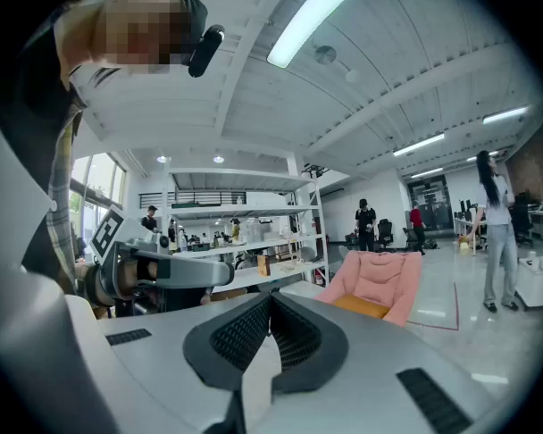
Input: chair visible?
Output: yes
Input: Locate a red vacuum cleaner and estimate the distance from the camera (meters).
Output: not visible
